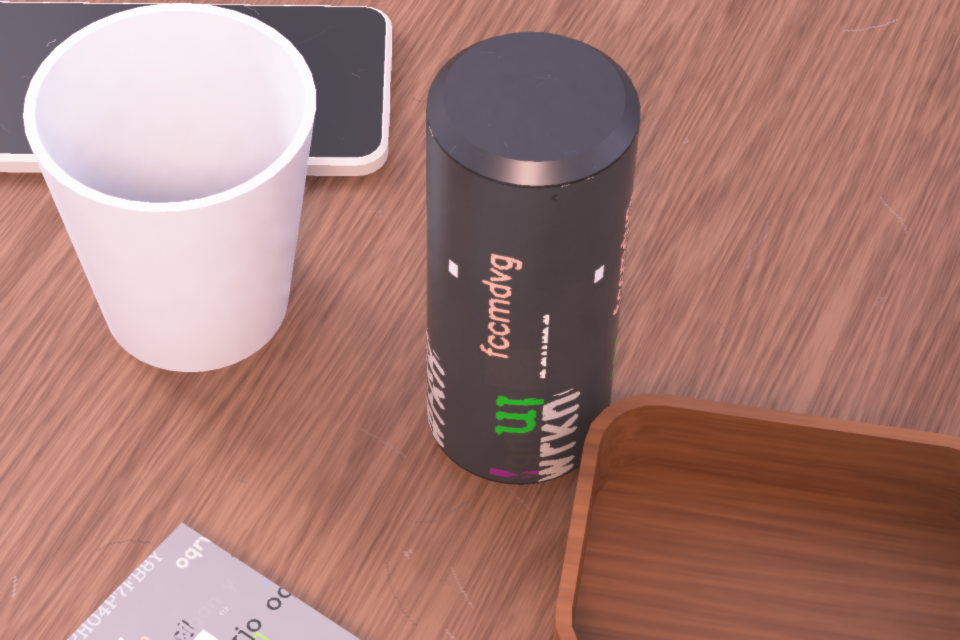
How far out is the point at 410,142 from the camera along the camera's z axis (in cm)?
70.9

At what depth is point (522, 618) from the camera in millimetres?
597

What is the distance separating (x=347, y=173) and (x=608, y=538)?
15.9 cm

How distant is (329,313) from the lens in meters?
0.66

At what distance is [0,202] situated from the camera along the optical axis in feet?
2.26

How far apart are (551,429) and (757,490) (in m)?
0.07

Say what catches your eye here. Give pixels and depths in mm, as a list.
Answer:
- can [525,249]: 540 mm

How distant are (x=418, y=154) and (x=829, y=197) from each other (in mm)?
133

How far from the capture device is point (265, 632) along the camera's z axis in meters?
0.58

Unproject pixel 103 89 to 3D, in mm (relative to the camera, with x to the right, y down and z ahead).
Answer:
(-109, -67, 630)

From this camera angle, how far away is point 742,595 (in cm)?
59.9

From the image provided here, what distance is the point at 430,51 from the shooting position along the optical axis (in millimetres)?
736

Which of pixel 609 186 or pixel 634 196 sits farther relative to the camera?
pixel 634 196

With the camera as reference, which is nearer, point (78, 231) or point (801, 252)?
point (78, 231)

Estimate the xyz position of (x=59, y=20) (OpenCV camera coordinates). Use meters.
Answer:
(-0.141, -0.100, 0.730)

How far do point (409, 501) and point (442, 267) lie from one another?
8.7 cm

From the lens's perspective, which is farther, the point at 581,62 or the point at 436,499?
the point at 436,499

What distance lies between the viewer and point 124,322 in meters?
0.63
